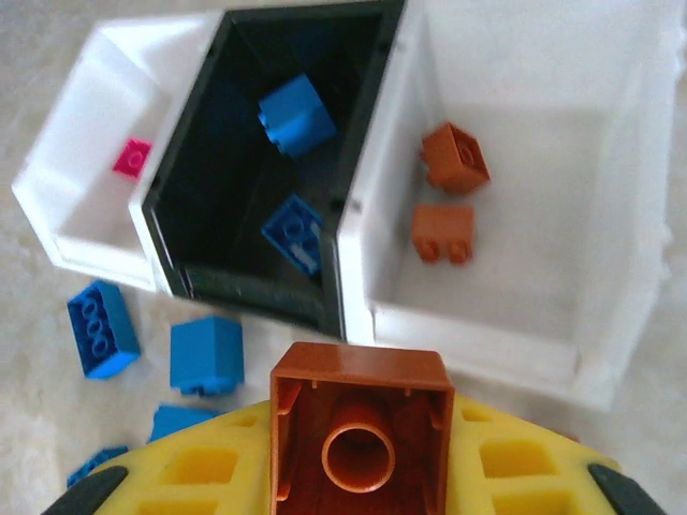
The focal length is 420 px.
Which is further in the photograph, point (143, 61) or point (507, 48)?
point (143, 61)

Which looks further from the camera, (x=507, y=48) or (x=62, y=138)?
(x=62, y=138)

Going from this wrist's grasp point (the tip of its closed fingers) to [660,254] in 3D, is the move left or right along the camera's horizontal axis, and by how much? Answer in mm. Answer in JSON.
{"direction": "right", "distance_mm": 110}

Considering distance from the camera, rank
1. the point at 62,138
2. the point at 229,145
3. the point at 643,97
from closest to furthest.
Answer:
the point at 643,97 < the point at 229,145 < the point at 62,138

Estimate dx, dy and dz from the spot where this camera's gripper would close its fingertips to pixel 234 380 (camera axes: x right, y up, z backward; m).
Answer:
(-0.067, -0.037, -0.163)

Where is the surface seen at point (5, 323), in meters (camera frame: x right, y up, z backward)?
(-0.287, -0.052, -0.355)

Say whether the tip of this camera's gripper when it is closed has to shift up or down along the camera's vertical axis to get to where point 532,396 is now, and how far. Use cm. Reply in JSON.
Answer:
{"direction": "down", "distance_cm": 3.3}

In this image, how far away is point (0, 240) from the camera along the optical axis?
15.50 inches

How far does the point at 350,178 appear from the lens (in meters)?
0.196

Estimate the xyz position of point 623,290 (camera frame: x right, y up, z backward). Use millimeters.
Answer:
(99, -10, -148)

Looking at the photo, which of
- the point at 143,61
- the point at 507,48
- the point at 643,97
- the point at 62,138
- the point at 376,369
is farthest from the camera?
the point at 143,61

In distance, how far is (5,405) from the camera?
326mm

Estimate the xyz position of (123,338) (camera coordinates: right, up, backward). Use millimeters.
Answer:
(-152, -53, -289)

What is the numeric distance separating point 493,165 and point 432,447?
21.9 cm

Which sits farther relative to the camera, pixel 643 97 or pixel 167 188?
pixel 167 188

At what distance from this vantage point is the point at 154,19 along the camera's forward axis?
29.0cm

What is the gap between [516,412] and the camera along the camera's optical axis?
0.698 ft

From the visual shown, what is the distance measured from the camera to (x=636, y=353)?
0.671ft

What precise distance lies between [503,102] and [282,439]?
0.253m

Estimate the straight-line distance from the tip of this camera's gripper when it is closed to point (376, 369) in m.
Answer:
0.025

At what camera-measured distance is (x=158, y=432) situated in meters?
0.239

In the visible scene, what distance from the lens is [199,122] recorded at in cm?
24.9

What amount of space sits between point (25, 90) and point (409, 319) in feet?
1.694

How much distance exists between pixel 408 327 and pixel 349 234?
0.054m

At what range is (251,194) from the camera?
306 mm

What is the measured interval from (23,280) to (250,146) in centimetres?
24.7

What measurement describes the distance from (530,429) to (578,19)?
0.204 meters
